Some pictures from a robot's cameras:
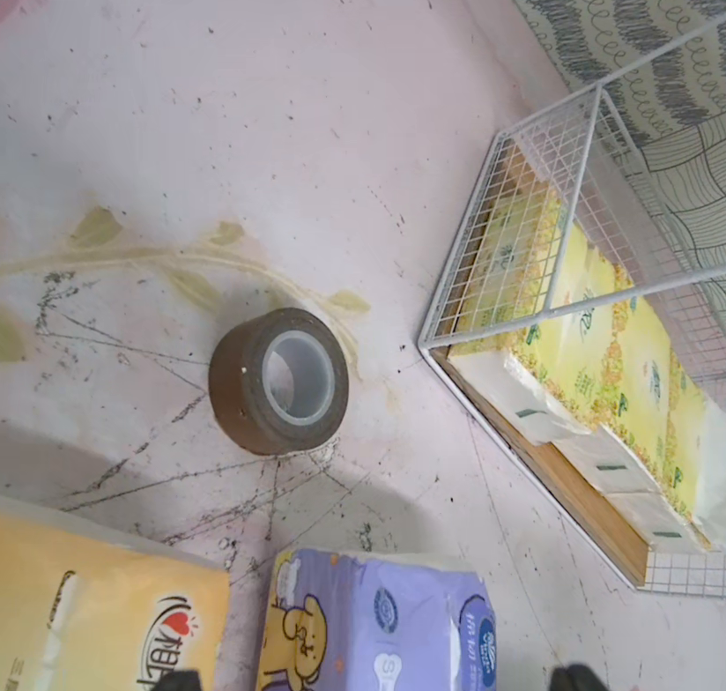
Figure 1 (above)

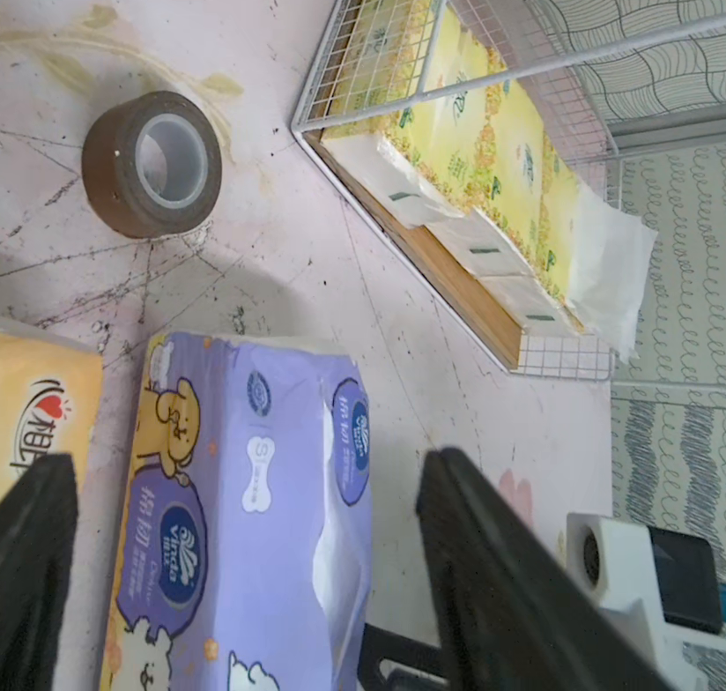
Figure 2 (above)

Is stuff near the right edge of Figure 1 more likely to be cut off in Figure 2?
No.
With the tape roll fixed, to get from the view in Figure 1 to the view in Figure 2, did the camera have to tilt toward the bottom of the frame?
Yes.
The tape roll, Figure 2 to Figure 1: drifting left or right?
Right.
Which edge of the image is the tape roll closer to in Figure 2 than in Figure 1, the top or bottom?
Top.
